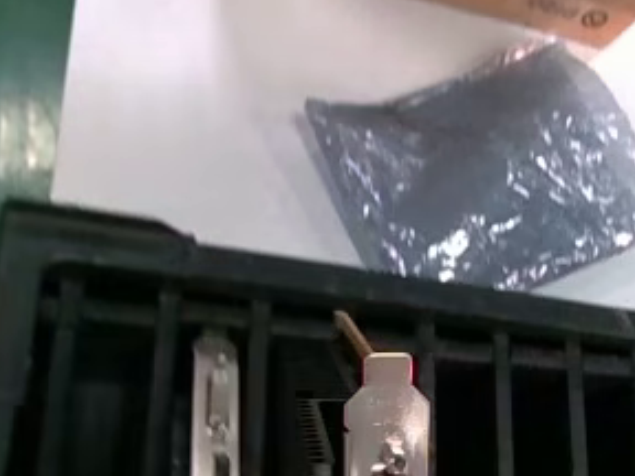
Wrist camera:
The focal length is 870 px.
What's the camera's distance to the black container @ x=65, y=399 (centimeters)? Roughly 33.7 centimeters.
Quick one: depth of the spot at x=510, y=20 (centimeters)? I'd estimate 65.9 centimeters.
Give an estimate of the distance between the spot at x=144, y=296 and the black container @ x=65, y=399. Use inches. They're about 2.2 inches apart.
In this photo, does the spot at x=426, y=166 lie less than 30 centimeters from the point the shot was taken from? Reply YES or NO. NO
